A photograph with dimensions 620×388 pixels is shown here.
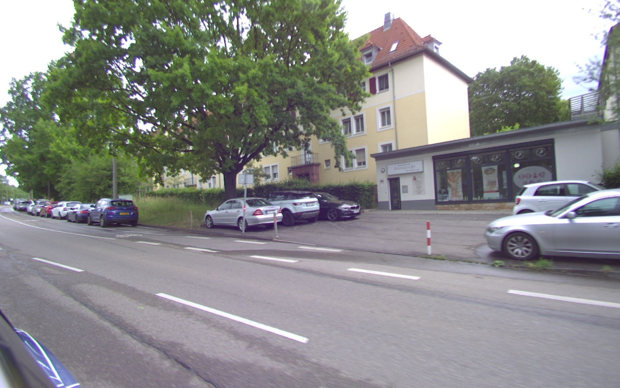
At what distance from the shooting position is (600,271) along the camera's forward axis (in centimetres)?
621

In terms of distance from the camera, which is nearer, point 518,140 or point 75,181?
point 518,140

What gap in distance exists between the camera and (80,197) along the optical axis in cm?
3601

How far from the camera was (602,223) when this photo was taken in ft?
21.5

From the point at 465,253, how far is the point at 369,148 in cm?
1905

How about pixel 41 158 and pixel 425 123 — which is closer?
pixel 425 123

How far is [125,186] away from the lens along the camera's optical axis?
35528 millimetres

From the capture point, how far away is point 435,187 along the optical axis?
66.3 feet

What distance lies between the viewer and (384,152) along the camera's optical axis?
2634cm

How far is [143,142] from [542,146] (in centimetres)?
2416

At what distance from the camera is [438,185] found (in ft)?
67.6

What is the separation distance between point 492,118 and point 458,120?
9458mm

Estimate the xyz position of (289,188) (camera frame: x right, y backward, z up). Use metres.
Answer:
(-1.75, -27.55, 0.49)

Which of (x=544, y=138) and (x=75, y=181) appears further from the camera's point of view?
(x=75, y=181)

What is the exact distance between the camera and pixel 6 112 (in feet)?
154

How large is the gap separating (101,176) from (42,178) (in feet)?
72.9

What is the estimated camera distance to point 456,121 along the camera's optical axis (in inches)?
1091

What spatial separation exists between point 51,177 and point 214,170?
113ft

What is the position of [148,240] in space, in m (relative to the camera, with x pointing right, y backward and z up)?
(-6.64, -13.43, -1.85)

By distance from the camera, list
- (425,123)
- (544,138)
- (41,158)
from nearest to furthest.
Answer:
(544,138) < (425,123) < (41,158)

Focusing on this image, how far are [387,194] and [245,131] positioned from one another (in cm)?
1036

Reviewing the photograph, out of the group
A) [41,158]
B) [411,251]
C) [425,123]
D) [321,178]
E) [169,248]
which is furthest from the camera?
[41,158]

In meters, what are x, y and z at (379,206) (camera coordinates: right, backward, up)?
(4.81, -22.92, -0.84)
